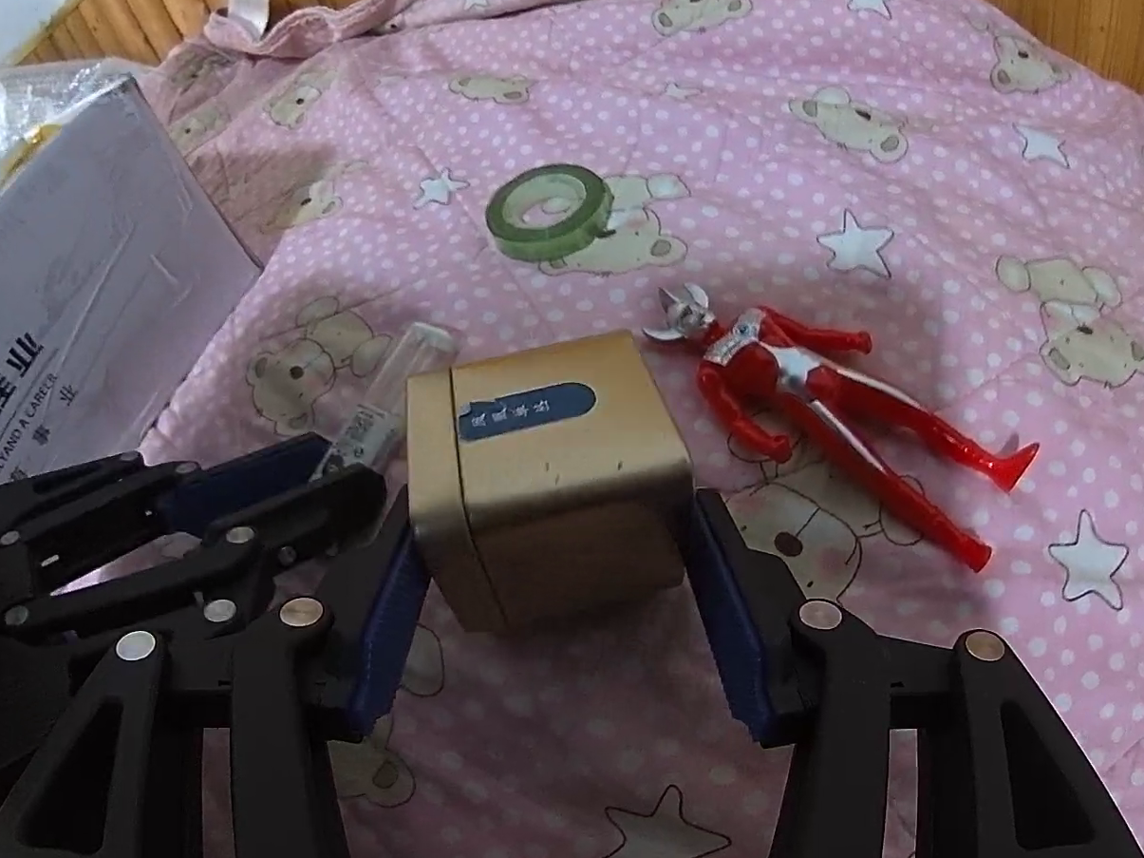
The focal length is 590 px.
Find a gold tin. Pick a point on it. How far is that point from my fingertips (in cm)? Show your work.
Where the fingertips would meet: pixel (560, 508), depth ~ 12.9 cm
Gold tin: pixel (553, 468), depth ~ 9.5 cm
Ahead = object depth - fingertip depth = 9.5 - 12.9 = -3.4 cm
Right of the fingertips ~ -0.2 cm
Down from the fingertips ~ -1.7 cm
Straight-line distance = sqrt(ahead**2 + right**2 + down**2) = sqrt((-3.4)**2 + (-0.2)**2 + (-1.7)**2) = 3.8 cm
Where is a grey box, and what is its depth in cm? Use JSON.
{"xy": [87, 251], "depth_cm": 17.5}
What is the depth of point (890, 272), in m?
0.170
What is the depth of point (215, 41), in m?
0.460
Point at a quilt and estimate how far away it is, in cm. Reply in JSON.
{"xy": [896, 97], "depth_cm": 21.7}
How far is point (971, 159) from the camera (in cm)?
18.8
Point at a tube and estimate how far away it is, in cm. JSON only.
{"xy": [388, 408], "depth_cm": 18.7}
